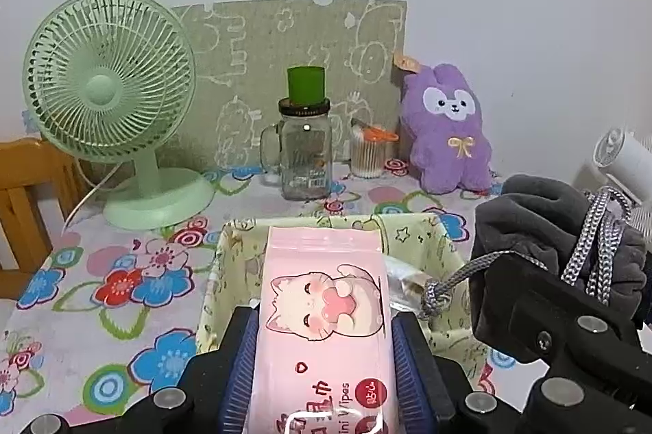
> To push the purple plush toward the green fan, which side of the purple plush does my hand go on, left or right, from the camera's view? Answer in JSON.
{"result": "right"}
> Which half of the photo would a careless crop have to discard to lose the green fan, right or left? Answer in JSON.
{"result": "left"}
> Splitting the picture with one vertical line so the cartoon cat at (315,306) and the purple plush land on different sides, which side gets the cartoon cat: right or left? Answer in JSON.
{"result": "left"}
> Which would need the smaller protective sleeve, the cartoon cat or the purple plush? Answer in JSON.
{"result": "the cartoon cat"}
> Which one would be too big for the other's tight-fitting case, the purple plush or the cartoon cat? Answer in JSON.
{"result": "the purple plush"}
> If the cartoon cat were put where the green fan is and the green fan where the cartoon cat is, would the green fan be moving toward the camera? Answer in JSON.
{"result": "yes"}
